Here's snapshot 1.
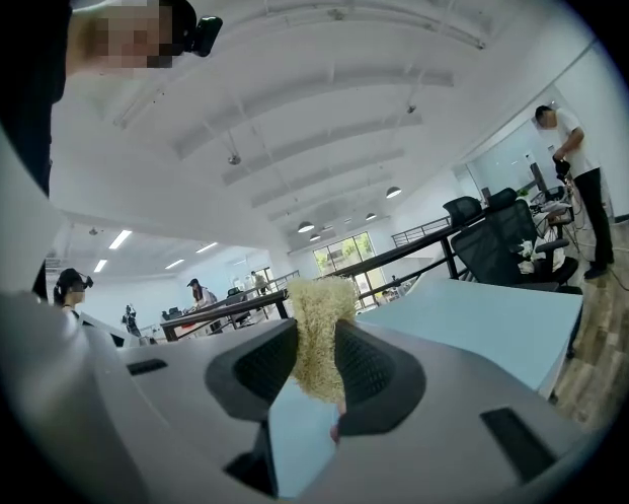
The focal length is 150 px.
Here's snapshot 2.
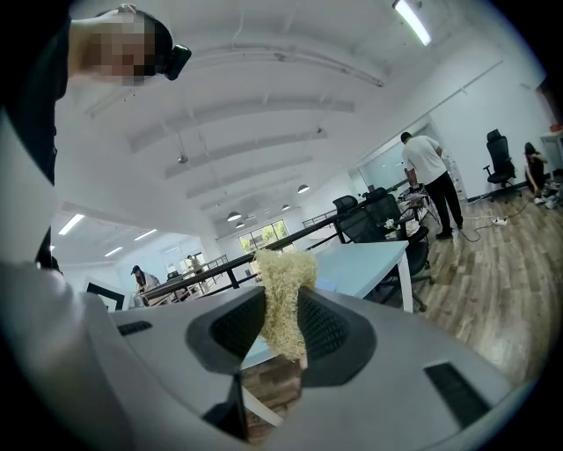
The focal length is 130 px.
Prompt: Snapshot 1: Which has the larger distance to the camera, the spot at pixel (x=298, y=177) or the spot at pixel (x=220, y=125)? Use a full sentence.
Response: Of the spot at pixel (x=298, y=177) and the spot at pixel (x=220, y=125), the one with the larger depth is the spot at pixel (x=298, y=177).

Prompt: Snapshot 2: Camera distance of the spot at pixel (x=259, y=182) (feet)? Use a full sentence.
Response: By my estimate, the spot at pixel (x=259, y=182) is 19.1 feet from the camera.

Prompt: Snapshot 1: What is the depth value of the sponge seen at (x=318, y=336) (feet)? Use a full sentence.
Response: The distance from the camera to the sponge seen at (x=318, y=336) is 0.3 feet.

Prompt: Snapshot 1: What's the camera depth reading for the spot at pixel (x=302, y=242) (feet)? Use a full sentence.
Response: Seen from the camera, the spot at pixel (x=302, y=242) lies at a depth of 21.9 feet.

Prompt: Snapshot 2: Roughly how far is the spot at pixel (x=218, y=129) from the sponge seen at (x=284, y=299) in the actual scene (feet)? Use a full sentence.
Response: The actual distance between the spot at pixel (x=218, y=129) and the sponge seen at (x=284, y=299) is close to 11.8 feet.

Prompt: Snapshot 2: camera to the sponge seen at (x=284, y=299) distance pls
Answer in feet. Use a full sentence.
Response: By my estimate, the sponge seen at (x=284, y=299) is 0.3 feet from the camera.

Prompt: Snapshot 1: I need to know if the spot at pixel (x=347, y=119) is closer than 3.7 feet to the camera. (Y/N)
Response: N

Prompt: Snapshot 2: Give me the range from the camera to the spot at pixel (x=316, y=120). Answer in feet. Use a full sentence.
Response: The spot at pixel (x=316, y=120) has a depth from the camera of 10.9 feet.

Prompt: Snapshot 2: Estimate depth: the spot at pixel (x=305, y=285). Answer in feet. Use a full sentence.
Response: Measured from the camera, the spot at pixel (x=305, y=285) is 0.3 feet away.

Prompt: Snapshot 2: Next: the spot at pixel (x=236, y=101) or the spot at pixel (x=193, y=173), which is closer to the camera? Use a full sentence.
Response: Of the spot at pixel (x=236, y=101) and the spot at pixel (x=193, y=173), the camera is closer to the spot at pixel (x=236, y=101).

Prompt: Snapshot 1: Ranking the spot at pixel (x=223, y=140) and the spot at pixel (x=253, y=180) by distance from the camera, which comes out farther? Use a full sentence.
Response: Between the spot at pixel (x=223, y=140) and the spot at pixel (x=253, y=180), the more distant from the lens is the spot at pixel (x=253, y=180).

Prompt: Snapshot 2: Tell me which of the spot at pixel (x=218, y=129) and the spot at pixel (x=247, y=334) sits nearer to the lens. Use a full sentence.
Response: In the depth comparison of the spot at pixel (x=218, y=129) and the spot at pixel (x=247, y=334), the closer one is the spot at pixel (x=247, y=334).

